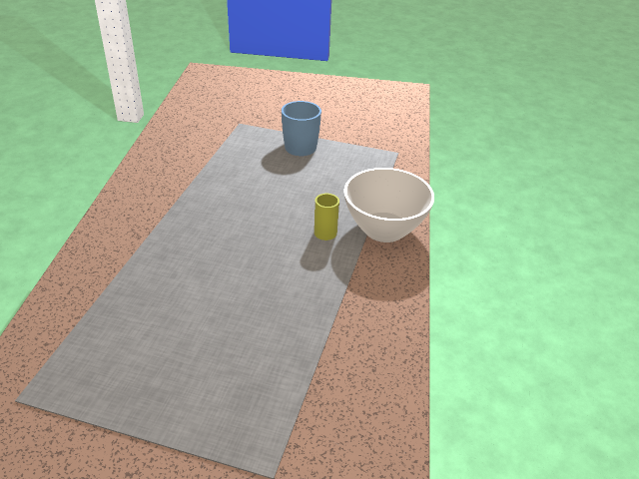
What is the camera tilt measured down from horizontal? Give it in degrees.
40
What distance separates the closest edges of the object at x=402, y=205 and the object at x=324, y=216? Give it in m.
0.01
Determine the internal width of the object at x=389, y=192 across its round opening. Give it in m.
0.13
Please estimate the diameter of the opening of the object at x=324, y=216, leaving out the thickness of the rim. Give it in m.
0.03
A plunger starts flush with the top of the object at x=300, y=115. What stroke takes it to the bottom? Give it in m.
0.07
